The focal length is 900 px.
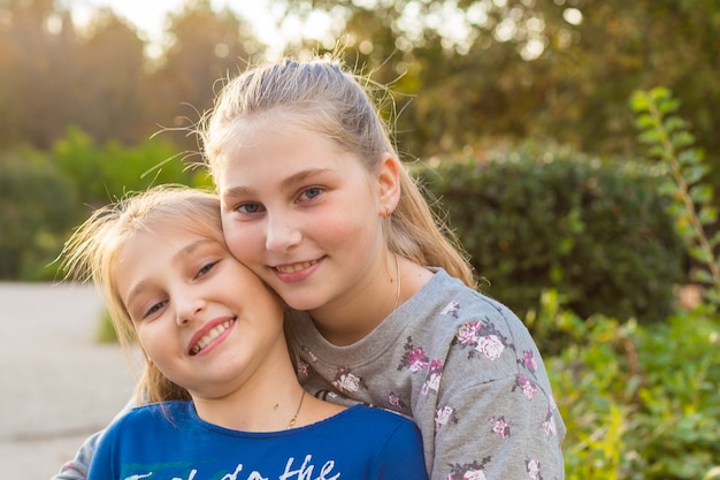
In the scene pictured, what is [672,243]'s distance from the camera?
559 cm

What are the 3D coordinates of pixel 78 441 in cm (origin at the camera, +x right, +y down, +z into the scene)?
(-154, 110, 491)

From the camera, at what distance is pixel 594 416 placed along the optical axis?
310 centimetres

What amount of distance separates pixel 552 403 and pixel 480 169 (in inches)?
133

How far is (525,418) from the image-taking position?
5.40ft

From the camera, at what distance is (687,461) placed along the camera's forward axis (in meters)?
2.93

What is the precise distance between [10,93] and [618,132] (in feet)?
86.2

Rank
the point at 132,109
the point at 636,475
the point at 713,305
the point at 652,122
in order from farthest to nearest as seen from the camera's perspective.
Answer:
the point at 132,109 > the point at 713,305 > the point at 652,122 > the point at 636,475

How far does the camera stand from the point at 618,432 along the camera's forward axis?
8.77 feet

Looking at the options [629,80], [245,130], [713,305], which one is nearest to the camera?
[245,130]

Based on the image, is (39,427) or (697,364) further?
(39,427)

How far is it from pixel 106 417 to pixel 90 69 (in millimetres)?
30243

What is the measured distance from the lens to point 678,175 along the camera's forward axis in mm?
3557

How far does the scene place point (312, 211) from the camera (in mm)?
1766

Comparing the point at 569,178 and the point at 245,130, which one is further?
the point at 569,178

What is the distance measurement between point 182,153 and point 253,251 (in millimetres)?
756

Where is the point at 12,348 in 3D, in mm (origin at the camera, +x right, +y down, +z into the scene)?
(-3229, 1003, 8320)

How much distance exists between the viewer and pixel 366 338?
6.23ft

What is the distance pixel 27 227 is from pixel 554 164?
14.5m

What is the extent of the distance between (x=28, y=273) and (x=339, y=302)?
16003mm

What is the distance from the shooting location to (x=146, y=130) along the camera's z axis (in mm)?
33812

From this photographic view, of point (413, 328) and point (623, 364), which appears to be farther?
point (623, 364)

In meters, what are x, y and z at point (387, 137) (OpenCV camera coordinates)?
(0.06, -0.24, 2.07)
